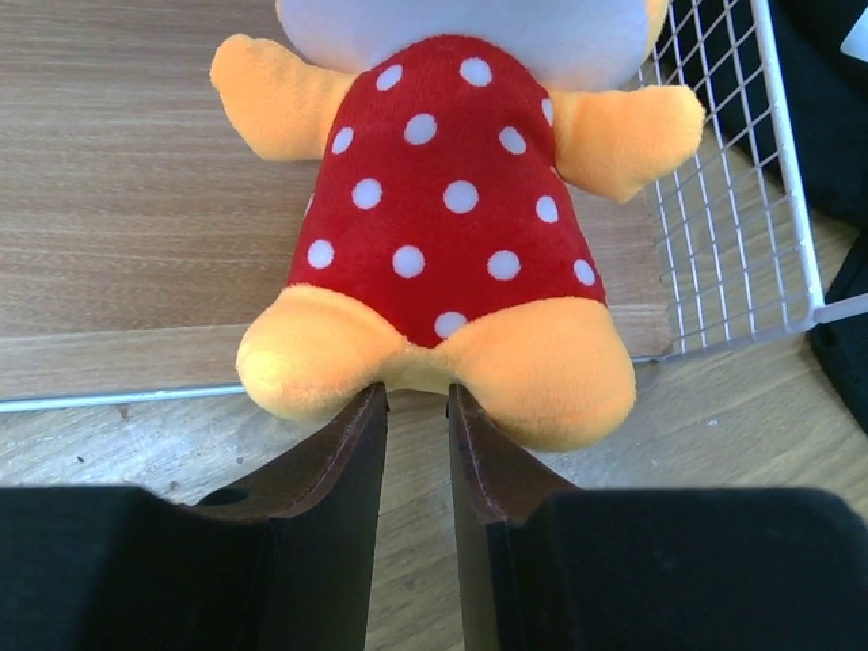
Query: the red dotted outfit broader than 16 centimetres
Result: No.
Query: What's the depth of the stuffed toy in this frame?
Result: 12.6 centimetres.
